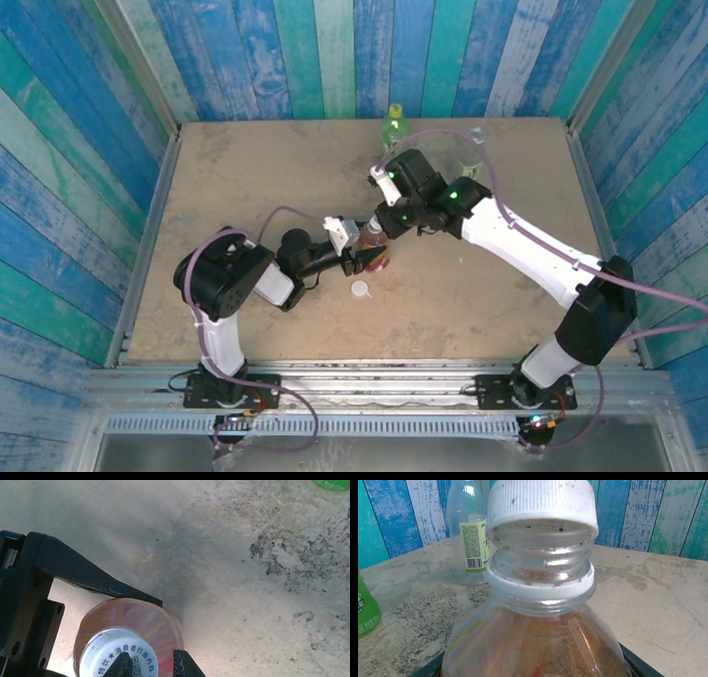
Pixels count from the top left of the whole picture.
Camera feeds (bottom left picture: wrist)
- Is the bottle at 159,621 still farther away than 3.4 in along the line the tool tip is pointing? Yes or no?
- no
